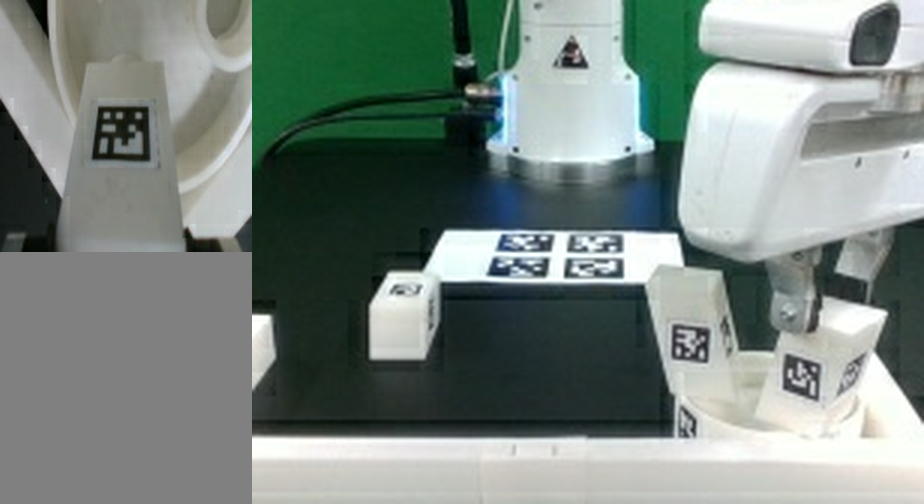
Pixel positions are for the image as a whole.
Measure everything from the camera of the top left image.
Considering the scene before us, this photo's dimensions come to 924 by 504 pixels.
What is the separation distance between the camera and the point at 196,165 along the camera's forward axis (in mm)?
142

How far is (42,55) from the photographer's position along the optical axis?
0.452ft

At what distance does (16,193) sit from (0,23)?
2.87 inches

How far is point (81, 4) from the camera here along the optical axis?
0.142m

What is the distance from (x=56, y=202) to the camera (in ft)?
0.577

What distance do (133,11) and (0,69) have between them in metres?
0.069

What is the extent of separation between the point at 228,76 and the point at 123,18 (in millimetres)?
57

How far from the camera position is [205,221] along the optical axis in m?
0.142

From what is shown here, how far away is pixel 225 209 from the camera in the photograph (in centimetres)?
14.0

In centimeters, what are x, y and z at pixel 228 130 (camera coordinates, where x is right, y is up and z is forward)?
(4.9, -0.1, 13.9)

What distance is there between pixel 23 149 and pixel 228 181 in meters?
0.117

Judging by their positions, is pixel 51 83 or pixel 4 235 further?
pixel 4 235

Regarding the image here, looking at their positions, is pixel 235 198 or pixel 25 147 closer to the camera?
pixel 235 198

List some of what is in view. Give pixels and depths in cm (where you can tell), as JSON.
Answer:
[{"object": "round socket", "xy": [232, 0], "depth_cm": 14.3}, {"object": "held leg", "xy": [123, 161]}, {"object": "seat ring", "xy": [182, 39]}]

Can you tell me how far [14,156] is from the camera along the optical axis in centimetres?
17.0

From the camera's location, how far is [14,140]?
0.552 feet

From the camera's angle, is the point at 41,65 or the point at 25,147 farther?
the point at 25,147

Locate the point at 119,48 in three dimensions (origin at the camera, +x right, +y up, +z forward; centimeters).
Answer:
(-0.3, 2.3, 14.7)
